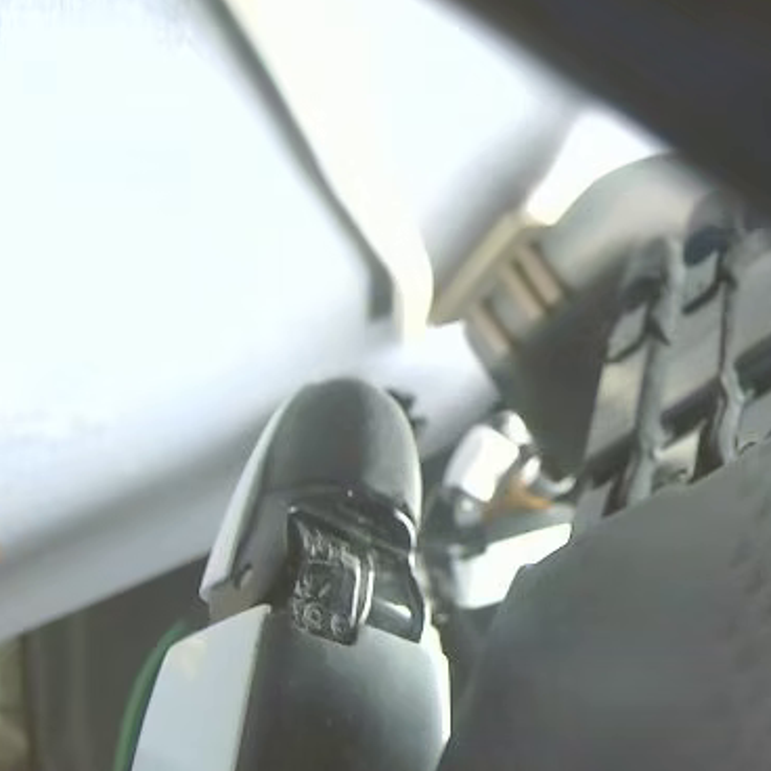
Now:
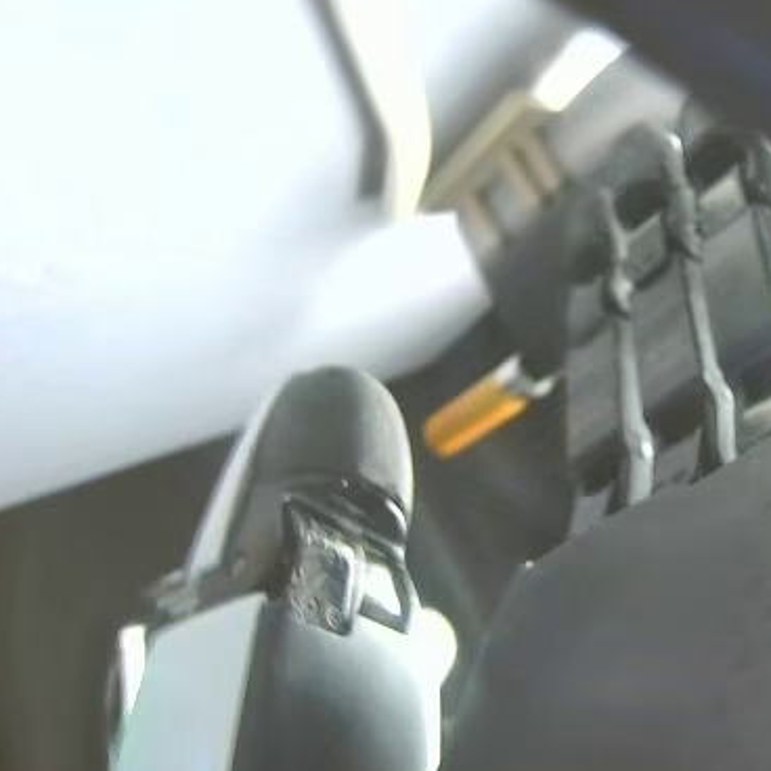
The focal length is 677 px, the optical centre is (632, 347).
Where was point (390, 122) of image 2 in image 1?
[389, 260]
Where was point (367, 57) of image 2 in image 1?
[360, 216]
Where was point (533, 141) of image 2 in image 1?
[530, 254]
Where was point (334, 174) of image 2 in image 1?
[342, 306]
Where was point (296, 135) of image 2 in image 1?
[301, 281]
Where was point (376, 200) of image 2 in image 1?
[386, 319]
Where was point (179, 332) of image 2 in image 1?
[206, 454]
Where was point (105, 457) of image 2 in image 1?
[146, 568]
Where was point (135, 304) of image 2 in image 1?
[161, 439]
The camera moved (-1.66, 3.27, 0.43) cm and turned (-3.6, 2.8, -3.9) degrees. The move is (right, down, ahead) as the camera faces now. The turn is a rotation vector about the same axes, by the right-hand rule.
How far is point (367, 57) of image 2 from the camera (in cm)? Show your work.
In image 1: (360, 216)
Lens distortion: small
Corrected for the turn = (360, 216) rotated by (3.6, -2.8, 3.9) degrees = (328, 148)
Disparity in y = 148 − 57 = 91 px
Pixels from centre = 148 − 347 = -199 px
Depth = (focal length × move down − pixels from centre × move ahead) / disparity = (677 × 3.27 − (-199) × 0.43) / 91 = (2213.79 − (-85.57)) / 91 = 2299.36 / 91 = 25.3 cm
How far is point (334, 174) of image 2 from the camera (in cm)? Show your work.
In image 1: (342, 306)
Lens distortion: small
Corrected for the turn = (342, 306) rotated by (3.6, -2.8, 3.9) degrees = (305, 240)
Disparity in y = 240 − 174 = 66 px
Pixels from centre = 240 − 347 = -107 px
Depth = (focal length × move down − pixels from centre × move ahead) / disparity = (677 × 3.27 − (-107) × 0.43) / 66 = (2213.79 − (-46.01)) / 66 = 2259.8 / 66 = 34.2 cm
